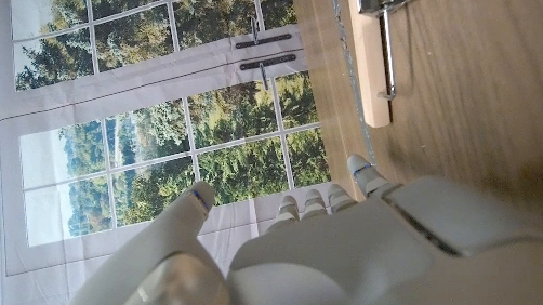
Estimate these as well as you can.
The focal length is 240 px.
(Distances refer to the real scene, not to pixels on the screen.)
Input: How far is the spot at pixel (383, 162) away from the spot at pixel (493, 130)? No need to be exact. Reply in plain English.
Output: Looks like 12 cm.
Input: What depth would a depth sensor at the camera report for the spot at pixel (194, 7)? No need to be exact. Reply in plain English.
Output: I'd say 56 cm.
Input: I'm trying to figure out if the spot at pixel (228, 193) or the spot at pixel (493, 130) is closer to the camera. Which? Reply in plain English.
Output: That would be the spot at pixel (493, 130).
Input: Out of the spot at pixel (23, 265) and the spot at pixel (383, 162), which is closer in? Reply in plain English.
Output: The spot at pixel (383, 162) is nearer.
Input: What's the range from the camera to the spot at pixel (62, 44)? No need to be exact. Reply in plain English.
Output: 57 cm.
